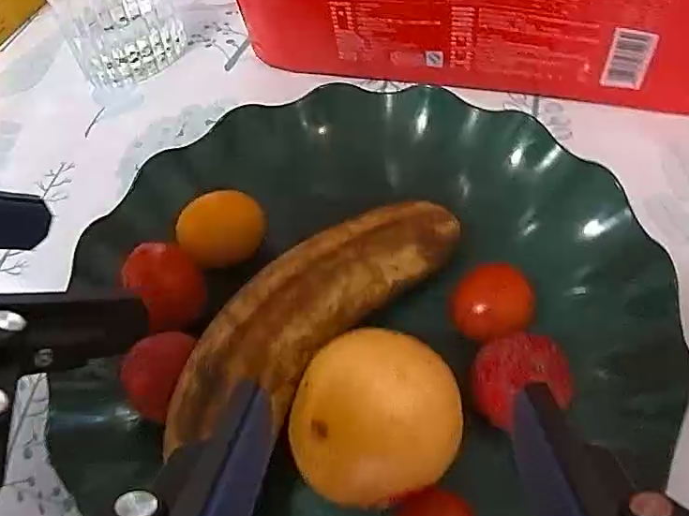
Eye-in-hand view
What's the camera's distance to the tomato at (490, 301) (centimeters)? 19.7 centimeters.
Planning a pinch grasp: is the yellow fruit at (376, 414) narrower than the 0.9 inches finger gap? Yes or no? No.
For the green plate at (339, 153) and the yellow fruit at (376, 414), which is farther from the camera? The green plate.
